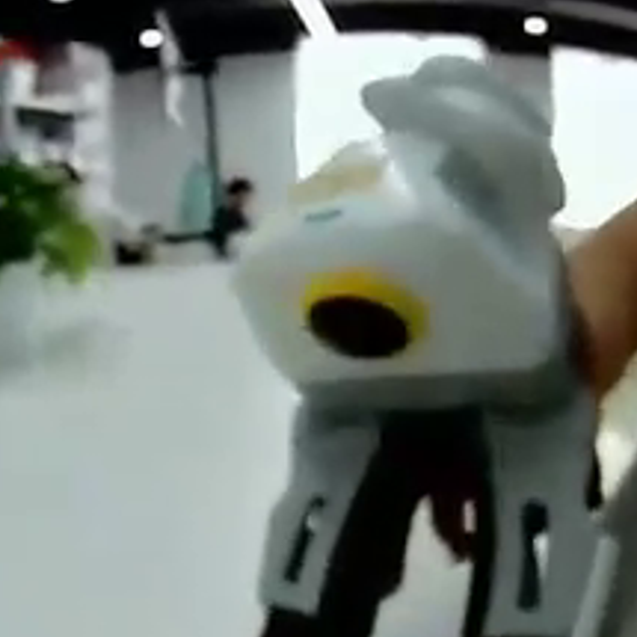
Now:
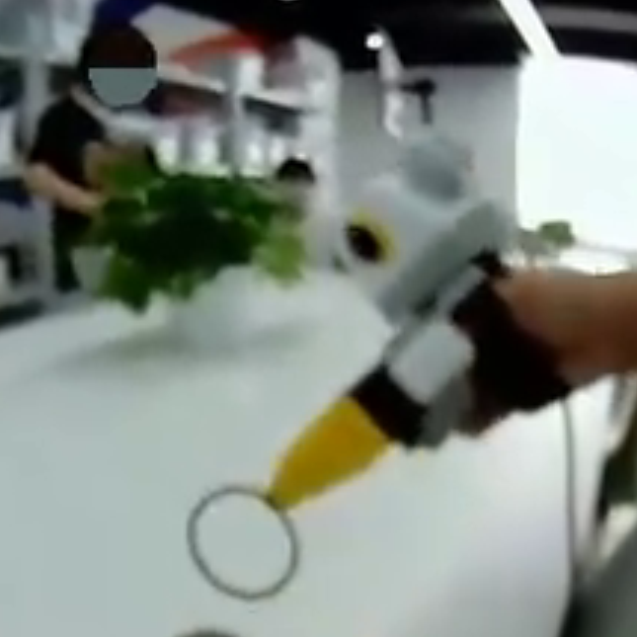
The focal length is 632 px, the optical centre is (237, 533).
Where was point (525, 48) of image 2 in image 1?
[303, 29]
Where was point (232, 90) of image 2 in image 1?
[4, 101]
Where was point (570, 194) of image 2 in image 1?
hidden
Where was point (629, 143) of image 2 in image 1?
hidden
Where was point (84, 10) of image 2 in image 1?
out of view
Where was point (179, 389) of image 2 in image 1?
out of view
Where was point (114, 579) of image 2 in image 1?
out of view
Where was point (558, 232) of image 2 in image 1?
hidden
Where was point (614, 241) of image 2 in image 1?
hidden
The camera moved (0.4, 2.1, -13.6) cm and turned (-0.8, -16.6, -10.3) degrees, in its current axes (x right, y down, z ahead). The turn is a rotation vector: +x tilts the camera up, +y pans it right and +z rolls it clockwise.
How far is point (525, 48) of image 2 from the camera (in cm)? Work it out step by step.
Match in image 1: (303, 29)
Lens distortion: too large to triangulate
Estimated depth ≈ 358.5 cm
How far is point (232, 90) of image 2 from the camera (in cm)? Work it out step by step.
Match in image 1: (4, 101)
Lens distortion: too large to triangulate
Estimated depth ≈ 292.9 cm
